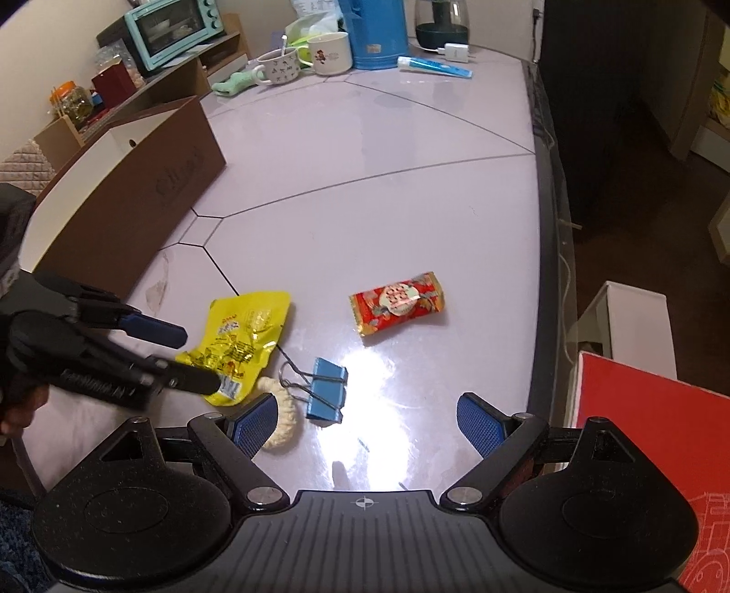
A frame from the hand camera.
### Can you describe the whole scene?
A black gripper with blue pads reaches over a shiny white table with dark lines on it, where a few small items, including a yellow packet, a red packet and a blue binder clip, are lying. An open brown box stands on the left, with a second black gripper in front of it. Kitchen-type items sit at the far end of the table, and a dark floor is visible to the right.

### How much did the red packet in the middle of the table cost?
The photo doesn't show a price, so I can't tell what the red packet cost.

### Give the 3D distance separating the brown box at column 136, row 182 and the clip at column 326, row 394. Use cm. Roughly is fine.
31 cm

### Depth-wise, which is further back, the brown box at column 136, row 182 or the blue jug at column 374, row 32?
the blue jug

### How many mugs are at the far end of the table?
There are two mugs at the far end of the table.

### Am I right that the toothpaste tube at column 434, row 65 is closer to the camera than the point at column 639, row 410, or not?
no

